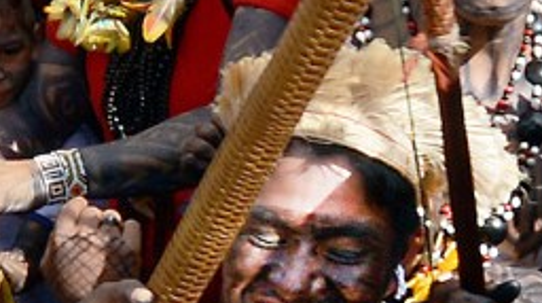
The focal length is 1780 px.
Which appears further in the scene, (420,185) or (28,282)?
(28,282)

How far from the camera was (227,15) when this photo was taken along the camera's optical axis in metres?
3.83

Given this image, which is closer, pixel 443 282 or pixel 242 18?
pixel 443 282

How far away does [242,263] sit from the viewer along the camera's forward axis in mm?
2583

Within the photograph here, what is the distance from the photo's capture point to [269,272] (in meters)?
2.57

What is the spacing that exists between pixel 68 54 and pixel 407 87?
1950 mm

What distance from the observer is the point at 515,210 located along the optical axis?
3061mm

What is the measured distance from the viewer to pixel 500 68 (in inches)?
125

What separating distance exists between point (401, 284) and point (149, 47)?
1.46 m

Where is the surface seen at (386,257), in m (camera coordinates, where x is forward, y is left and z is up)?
(2.59, -0.17, -0.15)

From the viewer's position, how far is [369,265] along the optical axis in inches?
101

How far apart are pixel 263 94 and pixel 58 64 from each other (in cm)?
247

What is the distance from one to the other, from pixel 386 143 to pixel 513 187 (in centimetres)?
22

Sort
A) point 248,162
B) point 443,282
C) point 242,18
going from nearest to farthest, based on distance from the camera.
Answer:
1. point 248,162
2. point 443,282
3. point 242,18

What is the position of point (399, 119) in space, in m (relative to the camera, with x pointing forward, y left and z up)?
(2.59, -0.18, 0.05)

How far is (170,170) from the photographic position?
3.62 metres

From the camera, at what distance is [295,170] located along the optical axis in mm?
2597

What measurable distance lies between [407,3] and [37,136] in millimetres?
1623

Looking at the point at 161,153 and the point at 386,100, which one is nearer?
the point at 386,100

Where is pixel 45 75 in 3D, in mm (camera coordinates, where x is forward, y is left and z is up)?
(4379, 555, 188)

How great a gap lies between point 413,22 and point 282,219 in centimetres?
46

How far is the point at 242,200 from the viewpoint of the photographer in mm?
2035

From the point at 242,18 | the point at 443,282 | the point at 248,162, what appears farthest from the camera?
the point at 242,18
